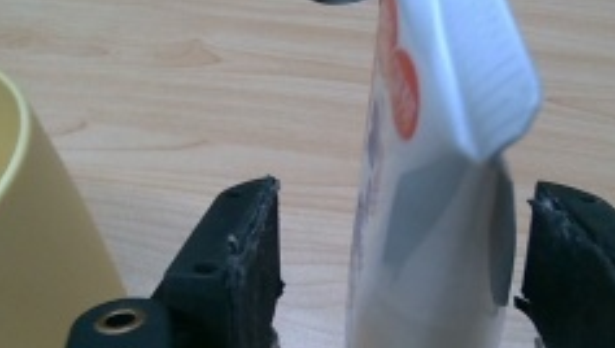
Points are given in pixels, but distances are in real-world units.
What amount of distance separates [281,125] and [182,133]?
4.7 centimetres

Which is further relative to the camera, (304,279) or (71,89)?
(71,89)

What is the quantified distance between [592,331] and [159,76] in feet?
0.89

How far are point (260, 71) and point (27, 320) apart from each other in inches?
7.77

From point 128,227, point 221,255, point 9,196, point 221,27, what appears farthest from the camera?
point 221,27

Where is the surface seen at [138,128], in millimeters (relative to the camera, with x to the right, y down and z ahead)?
(-81, -22, 283)

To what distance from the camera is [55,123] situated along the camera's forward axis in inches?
11.52

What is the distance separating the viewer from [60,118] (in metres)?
0.29

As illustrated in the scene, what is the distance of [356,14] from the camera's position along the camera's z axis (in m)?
0.33

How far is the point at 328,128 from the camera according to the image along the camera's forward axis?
26.8 centimetres

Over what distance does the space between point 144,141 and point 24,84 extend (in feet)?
0.30

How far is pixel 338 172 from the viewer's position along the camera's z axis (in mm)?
248

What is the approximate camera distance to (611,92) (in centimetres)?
26.4

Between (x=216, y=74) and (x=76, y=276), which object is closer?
(x=76, y=276)

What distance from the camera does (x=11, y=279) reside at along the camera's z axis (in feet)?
0.41

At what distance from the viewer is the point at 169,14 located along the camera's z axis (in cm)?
35.1

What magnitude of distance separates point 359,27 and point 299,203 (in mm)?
131

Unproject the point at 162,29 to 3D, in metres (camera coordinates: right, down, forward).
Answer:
(-0.083, -0.083, 0.340)

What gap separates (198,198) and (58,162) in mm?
101

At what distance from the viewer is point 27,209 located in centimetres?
12.6

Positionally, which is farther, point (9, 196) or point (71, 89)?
point (71, 89)

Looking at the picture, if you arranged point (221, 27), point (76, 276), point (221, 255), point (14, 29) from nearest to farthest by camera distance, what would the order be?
point (221, 255), point (76, 276), point (221, 27), point (14, 29)

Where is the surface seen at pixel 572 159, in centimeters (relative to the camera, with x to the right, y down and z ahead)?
(11.6, -0.6, 23.7)
